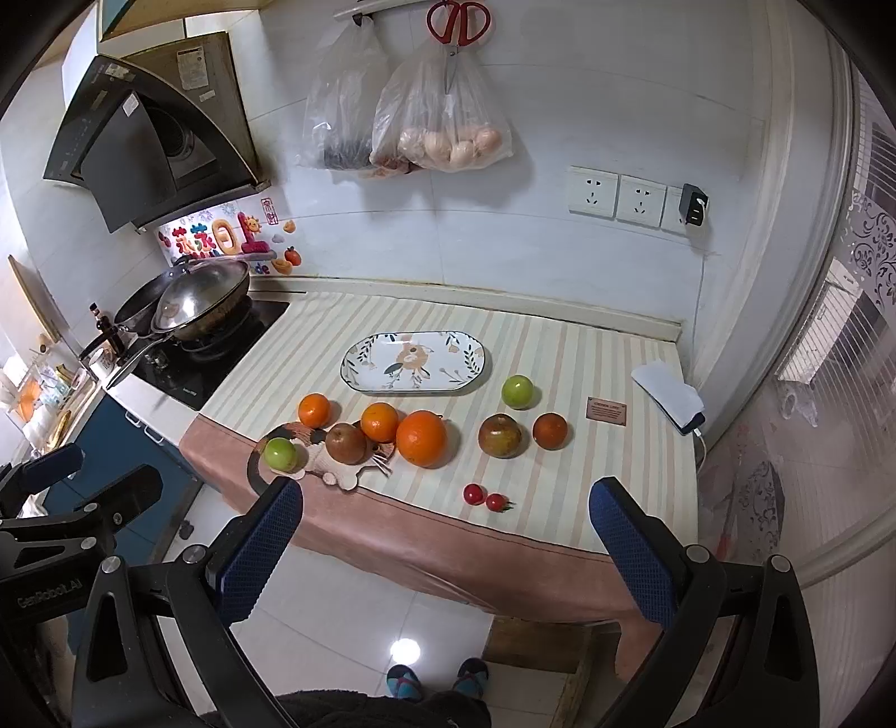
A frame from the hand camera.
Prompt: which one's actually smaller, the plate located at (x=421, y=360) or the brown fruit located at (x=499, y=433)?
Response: The brown fruit

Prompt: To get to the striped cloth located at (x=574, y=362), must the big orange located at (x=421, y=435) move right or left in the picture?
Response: Right

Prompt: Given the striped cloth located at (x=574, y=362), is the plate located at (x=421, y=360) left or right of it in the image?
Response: Left

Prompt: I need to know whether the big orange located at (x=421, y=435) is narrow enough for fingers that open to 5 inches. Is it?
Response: Yes

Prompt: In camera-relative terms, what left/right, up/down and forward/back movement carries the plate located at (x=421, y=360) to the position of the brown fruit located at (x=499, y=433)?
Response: 5 inches right / 5 inches down / 7 inches back

